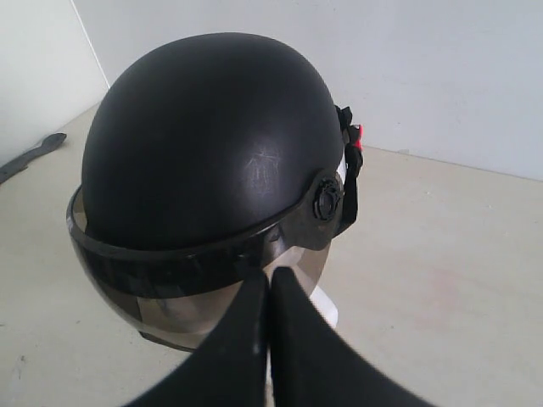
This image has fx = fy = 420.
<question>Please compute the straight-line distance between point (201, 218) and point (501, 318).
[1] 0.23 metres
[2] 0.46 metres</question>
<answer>2</answer>
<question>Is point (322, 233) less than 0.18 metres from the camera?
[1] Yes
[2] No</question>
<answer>2</answer>
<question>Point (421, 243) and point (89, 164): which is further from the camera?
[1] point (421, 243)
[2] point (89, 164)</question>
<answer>1</answer>
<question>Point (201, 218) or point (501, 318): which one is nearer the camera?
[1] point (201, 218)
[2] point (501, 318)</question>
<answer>1</answer>
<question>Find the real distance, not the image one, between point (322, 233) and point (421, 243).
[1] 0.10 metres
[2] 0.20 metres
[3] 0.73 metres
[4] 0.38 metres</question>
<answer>4</answer>
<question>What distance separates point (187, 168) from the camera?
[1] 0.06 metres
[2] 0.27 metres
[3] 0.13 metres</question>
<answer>2</answer>
